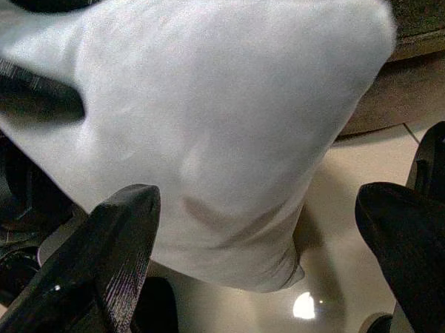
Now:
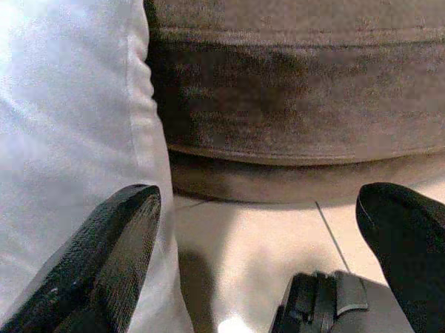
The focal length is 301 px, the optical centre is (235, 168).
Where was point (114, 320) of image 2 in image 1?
on the gripper
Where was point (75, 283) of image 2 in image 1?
on the gripper
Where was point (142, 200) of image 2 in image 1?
on the gripper
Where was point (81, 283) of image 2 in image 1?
on the gripper
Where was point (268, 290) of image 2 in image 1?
hidden
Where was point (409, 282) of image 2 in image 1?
on the gripper
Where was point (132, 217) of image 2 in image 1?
on the gripper
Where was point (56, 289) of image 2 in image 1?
on the gripper
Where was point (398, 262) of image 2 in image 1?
on the gripper
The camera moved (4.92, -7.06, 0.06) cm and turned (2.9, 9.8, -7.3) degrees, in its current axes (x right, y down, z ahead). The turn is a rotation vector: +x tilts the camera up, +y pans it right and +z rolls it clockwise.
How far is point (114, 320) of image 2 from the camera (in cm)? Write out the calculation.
Same point in image 1: it moves with the camera, so can't triangulate
Depth: about 6.8 cm
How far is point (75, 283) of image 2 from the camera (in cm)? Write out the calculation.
Same point in image 1: it moves with the camera, so can't triangulate
Depth: about 5.7 cm
